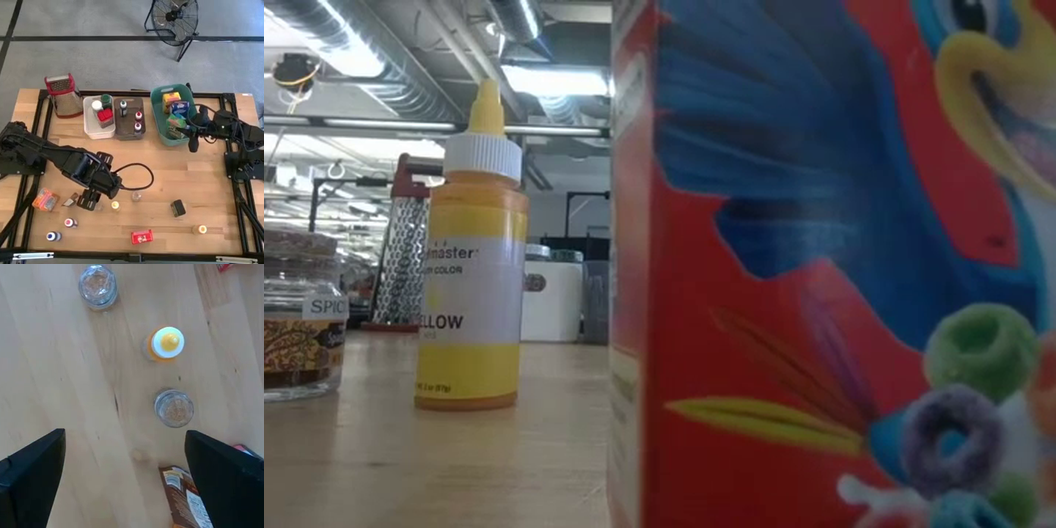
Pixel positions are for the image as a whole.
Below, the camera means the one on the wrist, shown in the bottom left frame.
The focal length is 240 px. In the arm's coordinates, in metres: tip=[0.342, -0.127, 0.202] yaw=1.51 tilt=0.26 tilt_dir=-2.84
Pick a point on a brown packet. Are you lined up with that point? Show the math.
Brown packet: at (186, 500)
Where the gripper would land: (125, 396)
Offset right in the image ≈ 0.068 m
Offset up in the image ≈ -0.110 m
Image right, in the arm's axes = (cos(yaw), sin(yaw)) = (cos(1.51), sin(1.51)) = (0.061, 0.998)
Image up, in the arm's axes = (-sin(yaw), cos(yaw)) = (-0.998, 0.061)
Move = offset right * image right + offset up * image up = 0.068 * (0.061, 0.998) + (-0.110) * (-0.998, 0.061) = (0.114, 0.061) m
New position = tip + move = (0.342, -0.127) + (0.114, 0.061) = (0.456, -0.066) m
Length of the move = sqrt(0.114^2 + 0.061^2) = 0.129 m
Lined up (within 0.02 m)? 0.129 >= 0.02, so no
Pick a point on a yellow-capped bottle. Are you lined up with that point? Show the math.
Yellow-capped bottle: at (165, 343)
Where the gripper would land: (125, 396)
Offset right in the image ≈ 0.035 m
Offset up in the image ≈ 0.056 m
Image right, in the arm's axes = (cos(yaw), sin(yaw)) = (cos(1.51), sin(1.51)) = (0.061, 0.998)
Image up, in the arm's axes = (-sin(yaw), cos(yaw)) = (-0.998, 0.061)
Move = offset right * image right + offset up * image up = 0.035 * (0.061, 0.998) + 0.056 * (-0.998, 0.061) = (-0.054, 0.038) m
New position = tip + move = (0.342, -0.127) + (-0.054, 0.038) = (0.288, -0.089) m
Length of the move = sqrt((-0.054)^2 + 0.038^2) = 0.066 m
Lined up (within 0.02 m)? 0.066 >= 0.02, so no
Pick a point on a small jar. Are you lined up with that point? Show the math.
Small jar: at (174, 408)
Where the gripper would land: (125, 396)
Offset right in the image ≈ 0.052 m
Offset up in the image ≈ -0.007 m
Image right, in the arm's axes = (cos(yaw), sin(yaw)) = (cos(1.51), sin(1.51)) = (0.061, 0.998)
Image up, in the arm's axes = (-sin(yaw), cos(yaw)) = (-0.998, 0.061)
Move = offset right * image right + offset up * image up = 0.052 * (0.061, 0.998) + (-0.007) * (-0.998, 0.061) = (0.010, 0.051) m
New position = tip + move = (0.342, -0.127) + (0.010, 0.051) = (0.352, -0.076) m
Length of the move = sqrt(0.010^2 + 0.051^2) = 0.052 m
Lined up (within 0.02 m)? 0.052 >= 0.02, so no
